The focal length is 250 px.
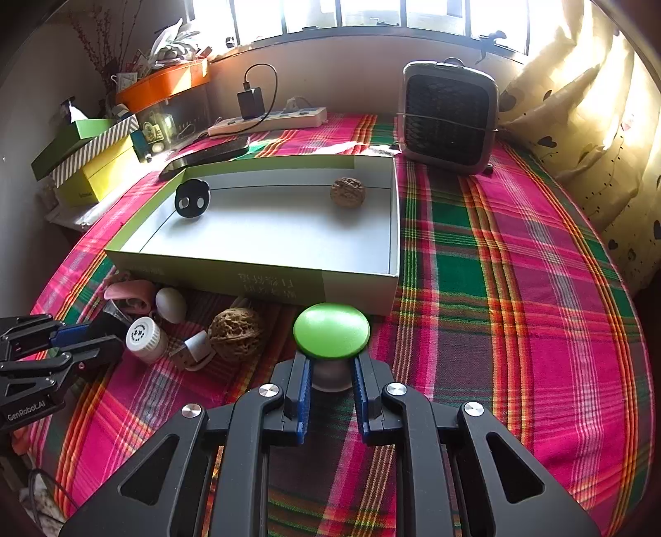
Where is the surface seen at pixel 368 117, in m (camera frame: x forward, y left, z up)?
(0.450, -0.082, 0.330)

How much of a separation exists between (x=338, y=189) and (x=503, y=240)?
153 millimetres

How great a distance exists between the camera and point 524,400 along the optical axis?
100 millimetres

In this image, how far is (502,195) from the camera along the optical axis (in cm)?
23.3

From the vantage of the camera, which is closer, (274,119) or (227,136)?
(274,119)

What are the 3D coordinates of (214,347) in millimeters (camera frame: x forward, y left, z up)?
(126, 63, -38)

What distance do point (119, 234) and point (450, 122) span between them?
1.162ft

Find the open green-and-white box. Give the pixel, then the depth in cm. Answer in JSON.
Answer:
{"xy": [214, 277], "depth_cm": 14.9}

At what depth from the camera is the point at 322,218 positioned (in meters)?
0.210

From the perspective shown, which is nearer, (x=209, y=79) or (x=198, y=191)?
(x=198, y=191)

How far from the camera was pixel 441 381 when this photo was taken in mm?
118

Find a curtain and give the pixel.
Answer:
(598,136)

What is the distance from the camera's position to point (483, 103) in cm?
18.4

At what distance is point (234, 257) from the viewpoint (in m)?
0.189

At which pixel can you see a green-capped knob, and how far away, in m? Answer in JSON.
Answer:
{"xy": [331, 330], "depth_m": 0.108}

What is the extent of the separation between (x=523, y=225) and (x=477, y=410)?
221 mm

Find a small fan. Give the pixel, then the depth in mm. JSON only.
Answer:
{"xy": [450, 120], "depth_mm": 217}

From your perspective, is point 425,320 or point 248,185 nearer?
point 425,320

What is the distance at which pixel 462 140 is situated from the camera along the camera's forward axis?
224mm

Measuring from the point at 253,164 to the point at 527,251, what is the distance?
0.916 ft

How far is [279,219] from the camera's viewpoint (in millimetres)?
216
